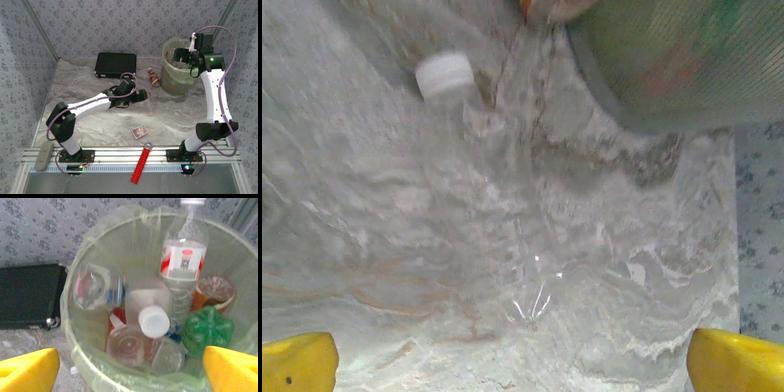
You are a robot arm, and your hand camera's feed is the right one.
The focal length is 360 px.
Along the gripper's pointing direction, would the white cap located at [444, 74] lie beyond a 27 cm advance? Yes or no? No.
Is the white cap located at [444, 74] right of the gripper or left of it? Left.
